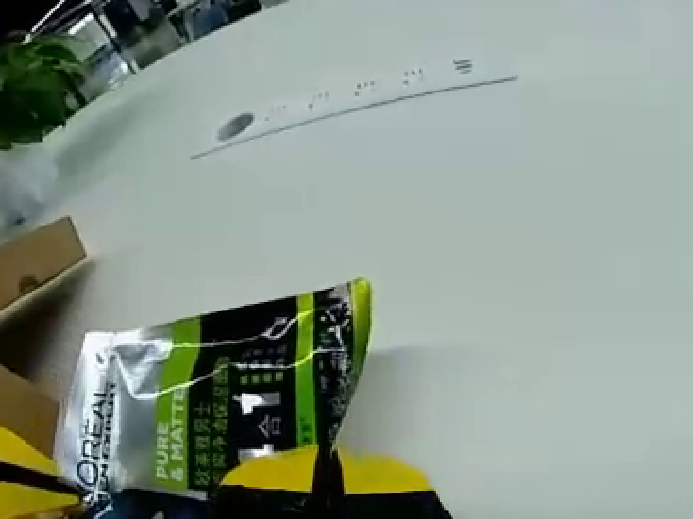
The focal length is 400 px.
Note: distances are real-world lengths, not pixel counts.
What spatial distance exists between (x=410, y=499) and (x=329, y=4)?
714 mm

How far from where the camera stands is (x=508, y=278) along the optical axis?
0.164 meters

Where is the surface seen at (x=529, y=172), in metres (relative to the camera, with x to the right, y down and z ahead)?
(0.100, -0.047, 0.197)

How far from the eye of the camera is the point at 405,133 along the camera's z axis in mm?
257

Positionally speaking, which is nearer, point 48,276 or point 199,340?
point 199,340

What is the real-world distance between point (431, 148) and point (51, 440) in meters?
0.311

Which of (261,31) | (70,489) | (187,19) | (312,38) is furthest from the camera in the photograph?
(187,19)

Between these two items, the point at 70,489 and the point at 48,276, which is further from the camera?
the point at 48,276

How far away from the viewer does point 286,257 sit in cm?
22.0

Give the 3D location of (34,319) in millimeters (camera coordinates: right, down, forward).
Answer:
(-294, 57, 292)

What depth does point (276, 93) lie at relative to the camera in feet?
1.257

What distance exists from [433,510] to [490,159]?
18.9 cm

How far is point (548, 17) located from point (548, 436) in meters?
0.390

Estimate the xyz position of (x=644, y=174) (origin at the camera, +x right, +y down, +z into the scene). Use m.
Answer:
(0.161, -0.046, 0.167)

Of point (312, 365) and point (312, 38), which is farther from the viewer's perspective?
point (312, 38)

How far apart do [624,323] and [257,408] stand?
5.66 inches

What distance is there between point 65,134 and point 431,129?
40.97 inches

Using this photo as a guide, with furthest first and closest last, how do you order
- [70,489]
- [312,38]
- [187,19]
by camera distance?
1. [187,19]
2. [312,38]
3. [70,489]

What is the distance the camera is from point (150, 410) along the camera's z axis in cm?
14.1

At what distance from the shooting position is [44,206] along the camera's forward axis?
0.501m

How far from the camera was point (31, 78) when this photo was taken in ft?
1.337

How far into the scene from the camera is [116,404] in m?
0.146

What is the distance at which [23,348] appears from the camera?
27.2 centimetres
